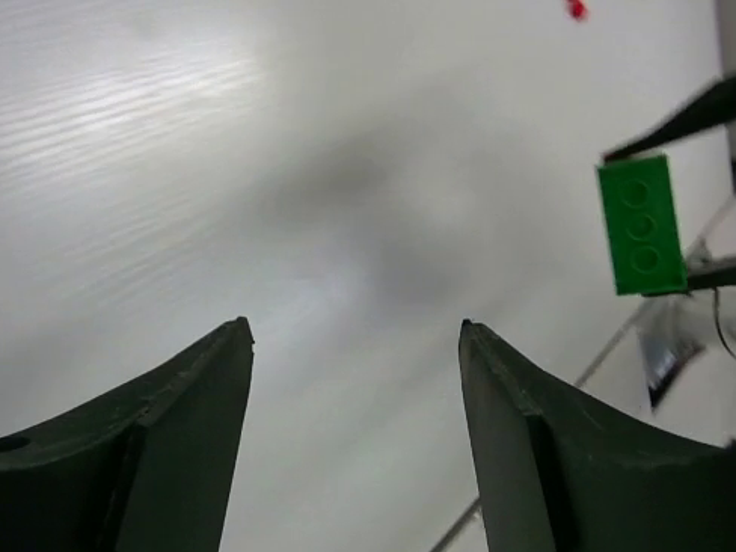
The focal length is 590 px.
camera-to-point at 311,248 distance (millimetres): 353
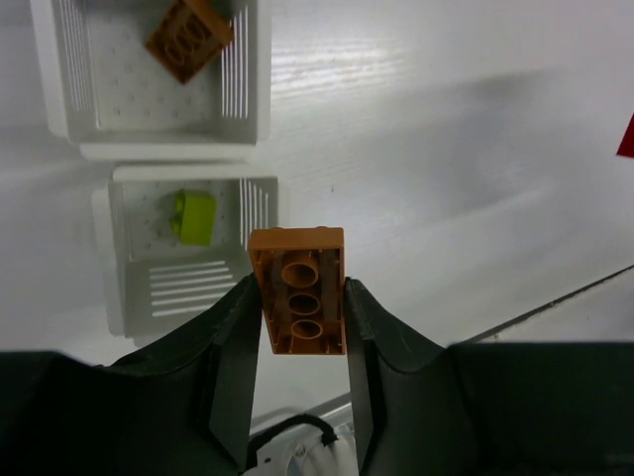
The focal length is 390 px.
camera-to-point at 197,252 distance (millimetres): 284
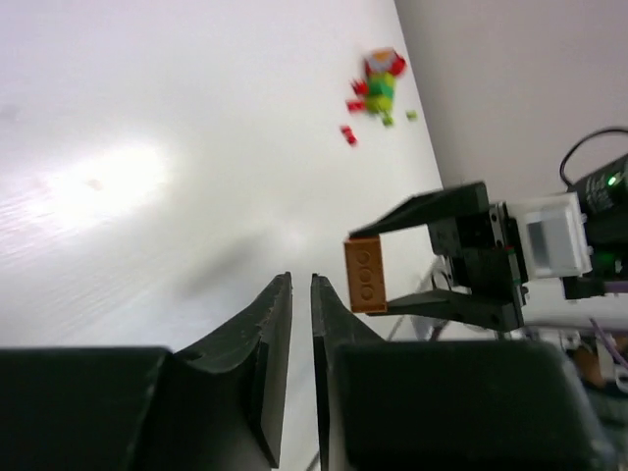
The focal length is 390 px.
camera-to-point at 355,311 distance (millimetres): 335
